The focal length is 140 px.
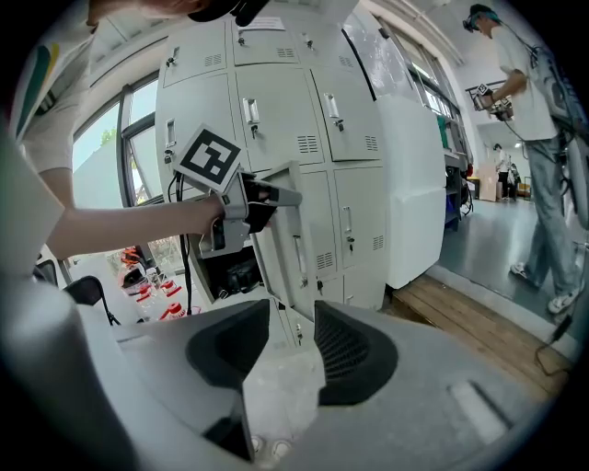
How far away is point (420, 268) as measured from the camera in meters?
0.69

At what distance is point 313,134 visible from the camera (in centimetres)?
42.9

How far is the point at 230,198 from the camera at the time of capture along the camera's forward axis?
15.3 centimetres

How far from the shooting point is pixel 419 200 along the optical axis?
0.54 m

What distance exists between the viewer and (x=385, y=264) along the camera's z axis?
0.66 metres

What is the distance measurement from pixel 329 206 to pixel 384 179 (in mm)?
311

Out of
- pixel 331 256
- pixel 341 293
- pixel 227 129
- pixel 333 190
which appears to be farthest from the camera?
pixel 341 293

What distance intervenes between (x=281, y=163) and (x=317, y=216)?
0.747 feet

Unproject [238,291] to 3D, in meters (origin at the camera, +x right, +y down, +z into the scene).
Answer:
(-0.225, 0.246, 0.546)

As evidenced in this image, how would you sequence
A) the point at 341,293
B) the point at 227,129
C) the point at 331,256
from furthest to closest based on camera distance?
the point at 341,293 > the point at 331,256 > the point at 227,129

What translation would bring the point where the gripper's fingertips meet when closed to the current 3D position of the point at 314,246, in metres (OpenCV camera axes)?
(0.094, 0.000, 0.426)

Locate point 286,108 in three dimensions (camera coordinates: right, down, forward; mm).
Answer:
(-18, -434, 385)

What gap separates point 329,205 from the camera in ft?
1.66

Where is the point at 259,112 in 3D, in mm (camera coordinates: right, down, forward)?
(-106, -403, 372)

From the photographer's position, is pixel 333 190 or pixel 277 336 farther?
pixel 277 336

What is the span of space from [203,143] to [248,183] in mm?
73

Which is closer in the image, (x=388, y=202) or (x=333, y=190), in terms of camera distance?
(x=333, y=190)

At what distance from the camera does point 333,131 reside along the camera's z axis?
0.43m

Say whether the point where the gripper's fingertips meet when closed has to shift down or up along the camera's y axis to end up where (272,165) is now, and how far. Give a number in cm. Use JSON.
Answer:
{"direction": "up", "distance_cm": 27.7}

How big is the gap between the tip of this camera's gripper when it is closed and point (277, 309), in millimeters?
537

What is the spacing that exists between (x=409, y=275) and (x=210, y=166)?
3.348ft

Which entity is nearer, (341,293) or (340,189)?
(340,189)

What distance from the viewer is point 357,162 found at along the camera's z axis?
0.49 m

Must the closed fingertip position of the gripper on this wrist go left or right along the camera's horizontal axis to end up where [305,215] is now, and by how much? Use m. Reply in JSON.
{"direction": "right", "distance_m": 0.031}

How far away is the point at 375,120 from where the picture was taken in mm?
461

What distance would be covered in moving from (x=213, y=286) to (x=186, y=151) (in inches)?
22.35

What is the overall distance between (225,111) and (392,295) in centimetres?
125.9
